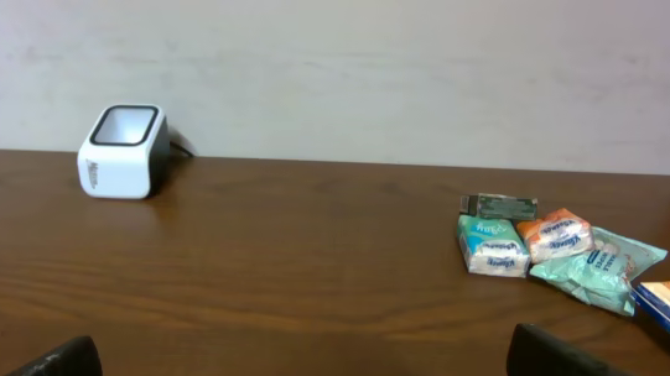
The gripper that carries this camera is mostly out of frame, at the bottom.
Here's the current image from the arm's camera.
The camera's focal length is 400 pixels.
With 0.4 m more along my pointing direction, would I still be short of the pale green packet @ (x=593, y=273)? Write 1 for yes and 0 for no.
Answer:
0
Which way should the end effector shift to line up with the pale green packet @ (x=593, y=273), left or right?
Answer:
right
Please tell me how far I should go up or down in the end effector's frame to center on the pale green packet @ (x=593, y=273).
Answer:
down: 0.115 m
